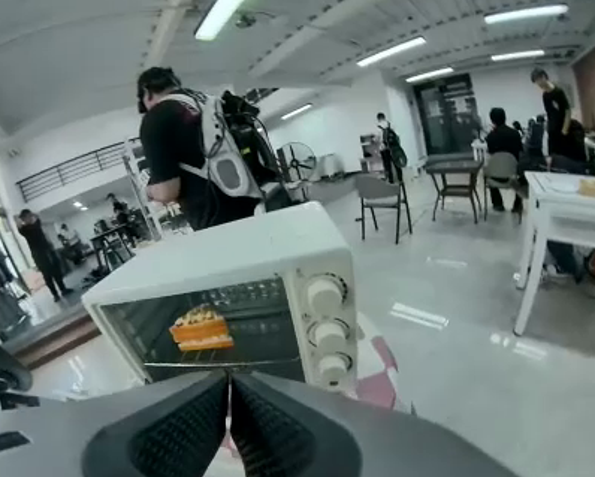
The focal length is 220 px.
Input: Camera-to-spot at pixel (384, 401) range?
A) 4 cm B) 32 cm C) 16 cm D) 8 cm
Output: B) 32 cm
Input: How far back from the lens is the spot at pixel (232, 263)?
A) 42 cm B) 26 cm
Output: B) 26 cm
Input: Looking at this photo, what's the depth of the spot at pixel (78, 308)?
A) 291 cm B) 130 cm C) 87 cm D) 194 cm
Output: D) 194 cm
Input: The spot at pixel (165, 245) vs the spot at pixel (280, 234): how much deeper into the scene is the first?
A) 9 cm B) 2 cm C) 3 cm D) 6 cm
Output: A) 9 cm
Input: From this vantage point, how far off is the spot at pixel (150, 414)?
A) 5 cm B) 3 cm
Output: A) 5 cm
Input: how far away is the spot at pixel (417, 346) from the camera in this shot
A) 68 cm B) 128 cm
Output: B) 128 cm
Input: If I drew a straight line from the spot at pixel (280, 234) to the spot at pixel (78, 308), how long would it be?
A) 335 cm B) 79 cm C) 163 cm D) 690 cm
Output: A) 335 cm
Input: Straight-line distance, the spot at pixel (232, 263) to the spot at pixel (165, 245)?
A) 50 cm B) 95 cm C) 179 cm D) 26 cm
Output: D) 26 cm
